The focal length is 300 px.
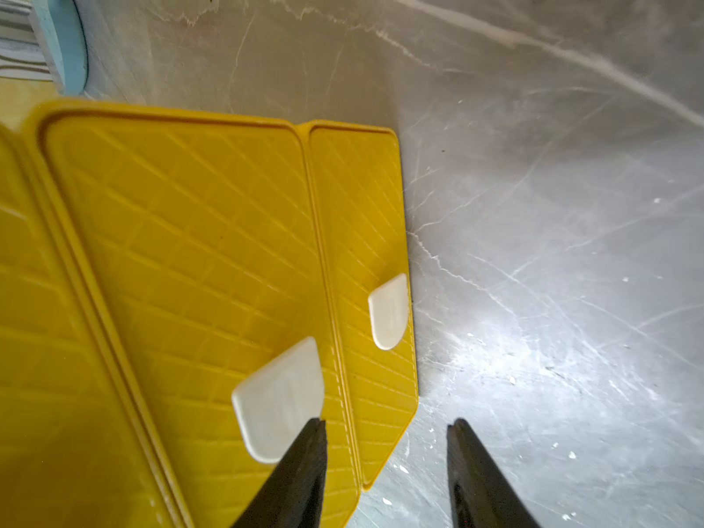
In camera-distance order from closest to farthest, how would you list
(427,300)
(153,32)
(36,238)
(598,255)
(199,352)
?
(36,238)
(199,352)
(598,255)
(427,300)
(153,32)

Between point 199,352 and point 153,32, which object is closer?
point 199,352

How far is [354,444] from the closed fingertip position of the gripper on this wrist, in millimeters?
78

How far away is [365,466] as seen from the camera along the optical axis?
17.1 cm

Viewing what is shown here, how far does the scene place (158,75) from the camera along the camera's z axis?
31.3 centimetres

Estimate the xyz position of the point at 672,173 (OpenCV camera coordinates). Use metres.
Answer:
(0.130, -0.034, 0.109)

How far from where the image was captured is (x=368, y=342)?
0.165m

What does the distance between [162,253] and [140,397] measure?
0.120 feet

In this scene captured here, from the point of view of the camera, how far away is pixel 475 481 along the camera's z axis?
6.6 centimetres

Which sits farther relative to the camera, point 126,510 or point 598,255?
point 598,255

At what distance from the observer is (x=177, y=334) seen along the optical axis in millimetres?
91

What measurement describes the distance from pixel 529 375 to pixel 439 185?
0.391 ft

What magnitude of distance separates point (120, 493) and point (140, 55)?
0.378 metres

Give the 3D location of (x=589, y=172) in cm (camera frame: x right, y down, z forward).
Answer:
(10.8, -3.9, 12.5)

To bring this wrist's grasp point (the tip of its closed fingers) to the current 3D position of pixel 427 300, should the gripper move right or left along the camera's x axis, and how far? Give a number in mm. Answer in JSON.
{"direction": "right", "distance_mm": 42}

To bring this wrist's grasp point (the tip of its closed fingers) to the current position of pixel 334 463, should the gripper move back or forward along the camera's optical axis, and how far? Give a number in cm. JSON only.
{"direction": "forward", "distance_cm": 5.4}

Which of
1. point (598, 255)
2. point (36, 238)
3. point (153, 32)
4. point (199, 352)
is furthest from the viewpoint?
point (153, 32)

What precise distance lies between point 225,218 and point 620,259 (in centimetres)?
16.8

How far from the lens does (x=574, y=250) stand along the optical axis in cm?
13.7

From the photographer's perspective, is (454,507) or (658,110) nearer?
(454,507)

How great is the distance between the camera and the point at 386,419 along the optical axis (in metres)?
0.188

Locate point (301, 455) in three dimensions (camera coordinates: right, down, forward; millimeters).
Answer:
(-13, 46, 78)

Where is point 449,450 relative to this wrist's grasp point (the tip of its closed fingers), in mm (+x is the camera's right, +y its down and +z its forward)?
(21, 4, -4)

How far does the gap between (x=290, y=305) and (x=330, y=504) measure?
0.100m

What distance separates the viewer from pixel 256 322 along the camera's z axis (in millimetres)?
111

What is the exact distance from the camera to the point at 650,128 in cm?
10.9

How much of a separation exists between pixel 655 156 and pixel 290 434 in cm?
17.9
